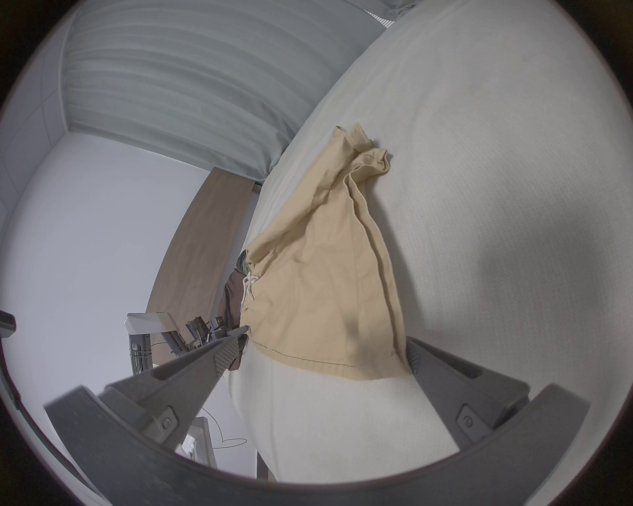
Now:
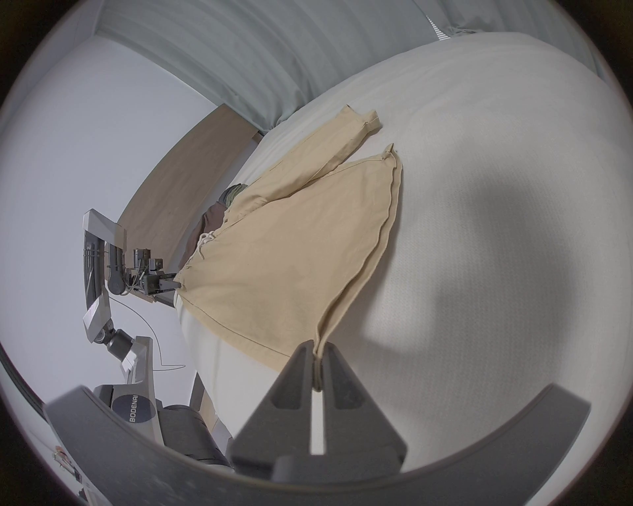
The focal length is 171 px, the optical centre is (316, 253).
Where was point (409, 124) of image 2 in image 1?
[414, 142]
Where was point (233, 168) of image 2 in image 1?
[242, 226]
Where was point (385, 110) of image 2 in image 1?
[373, 128]
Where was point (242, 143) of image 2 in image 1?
[244, 199]
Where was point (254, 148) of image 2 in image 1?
[256, 198]
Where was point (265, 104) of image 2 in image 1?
[252, 156]
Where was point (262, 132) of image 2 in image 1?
[259, 182]
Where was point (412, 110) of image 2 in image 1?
[408, 119]
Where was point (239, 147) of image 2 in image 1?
[242, 204]
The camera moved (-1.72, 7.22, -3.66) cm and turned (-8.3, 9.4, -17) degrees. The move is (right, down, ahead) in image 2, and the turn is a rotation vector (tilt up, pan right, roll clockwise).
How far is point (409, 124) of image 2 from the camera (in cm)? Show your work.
In image 1: (414, 142)
Lens distortion: too large to triangulate
Estimated depth ≈ 18.0 cm
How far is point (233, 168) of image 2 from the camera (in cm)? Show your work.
In image 1: (242, 226)
Lens distortion: too large to triangulate
Estimated depth ≈ 111.1 cm
